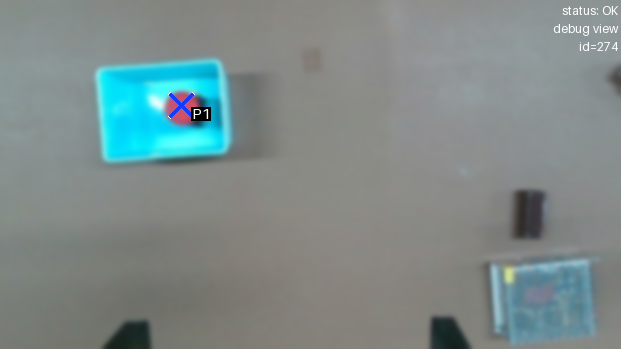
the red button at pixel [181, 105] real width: 4.0 cm
